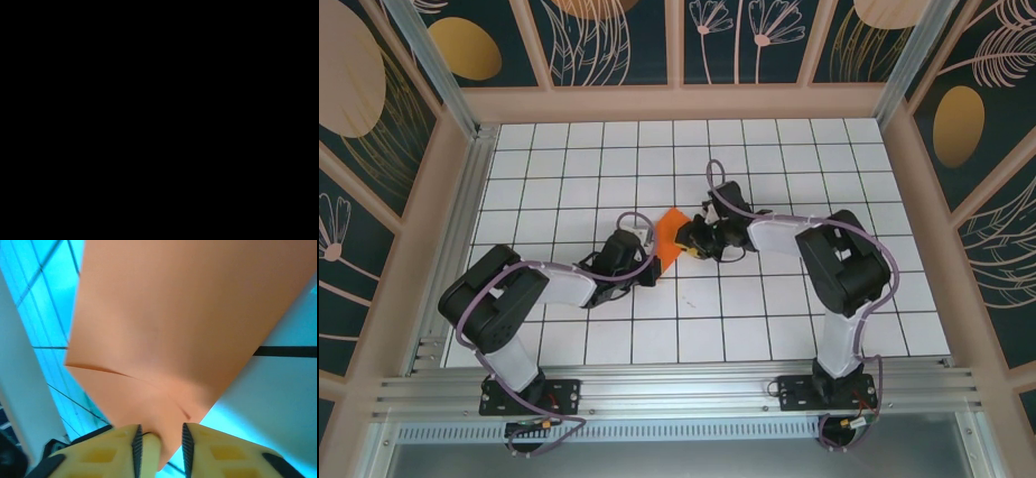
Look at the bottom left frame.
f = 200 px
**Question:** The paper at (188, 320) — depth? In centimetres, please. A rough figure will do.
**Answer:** 10 centimetres

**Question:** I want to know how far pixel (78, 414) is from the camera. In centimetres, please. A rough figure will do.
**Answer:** 36 centimetres

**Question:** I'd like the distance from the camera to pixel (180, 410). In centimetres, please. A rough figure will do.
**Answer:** 12 centimetres

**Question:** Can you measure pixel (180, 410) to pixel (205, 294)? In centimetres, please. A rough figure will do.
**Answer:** 7 centimetres

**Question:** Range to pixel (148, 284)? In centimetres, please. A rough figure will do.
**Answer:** 10 centimetres

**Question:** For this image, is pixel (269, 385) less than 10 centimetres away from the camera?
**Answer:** Yes

